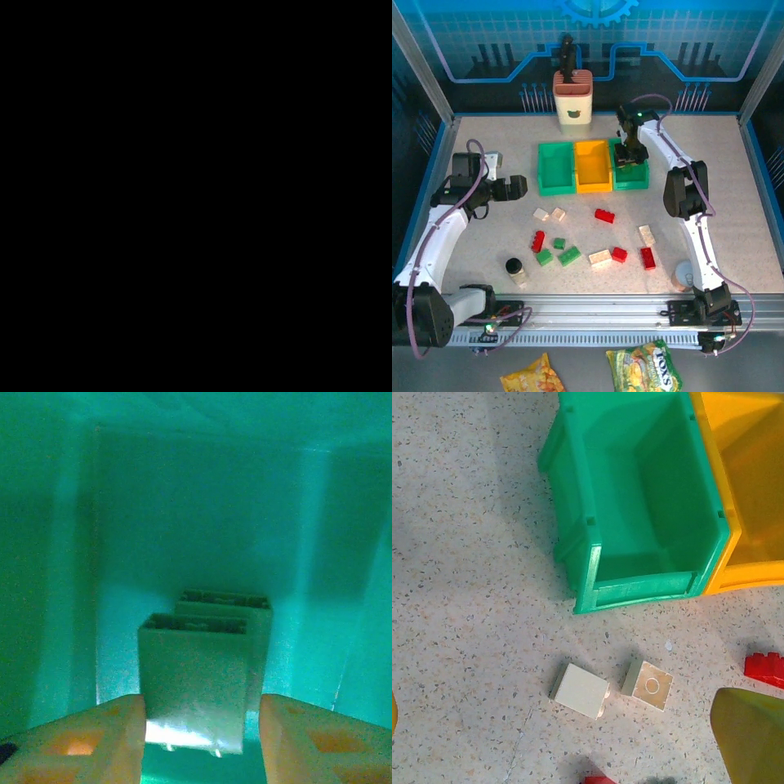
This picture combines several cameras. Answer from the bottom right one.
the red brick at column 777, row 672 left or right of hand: Right.
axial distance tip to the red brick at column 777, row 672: 16 centimeters.
